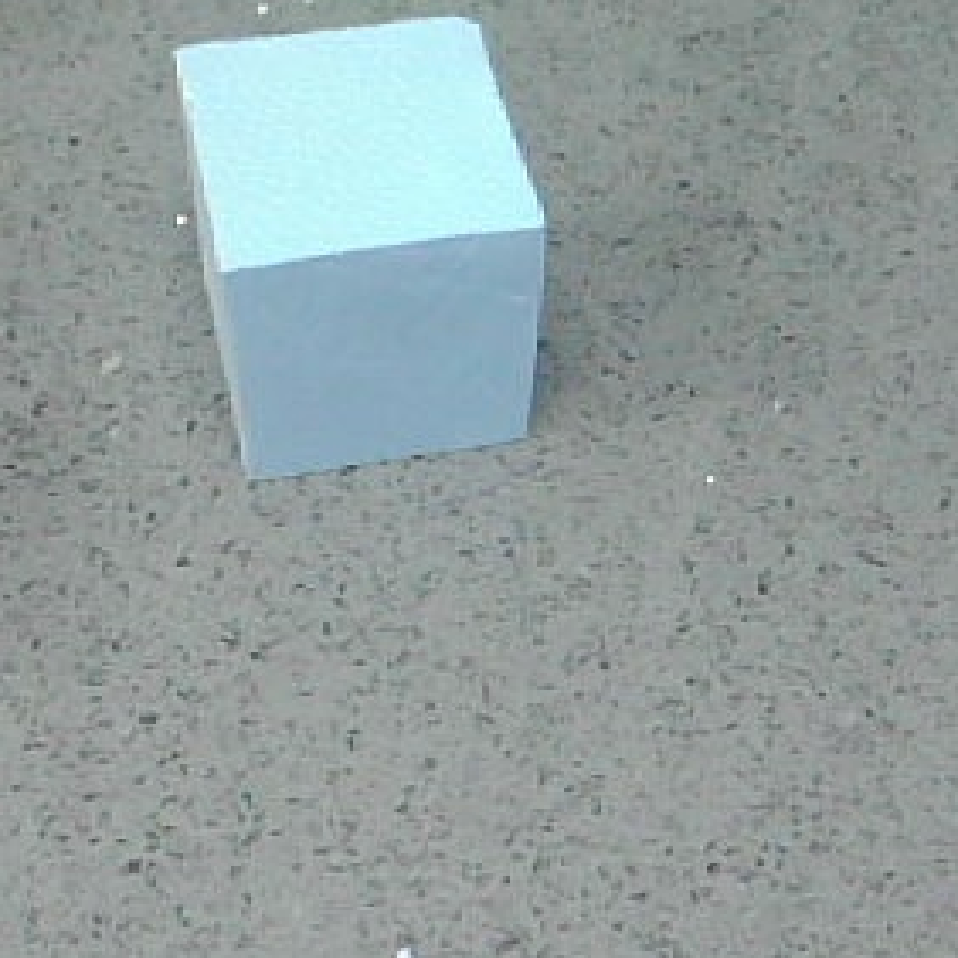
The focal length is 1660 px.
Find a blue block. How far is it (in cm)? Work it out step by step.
Pixel: (361, 246)
Edge pixels: (341, 29), (405, 456)
Span in pixels = √((405 - 341)² + (456 - 29)²) = 432 px
Real span ≈ 8.3 cm
Distance from the camera = focal length × real span / span in pixels = 1660 × 8.3 / 432 = 31.9 cm
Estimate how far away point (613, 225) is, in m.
0.387
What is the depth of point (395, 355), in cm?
31.9
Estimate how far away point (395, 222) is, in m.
0.298
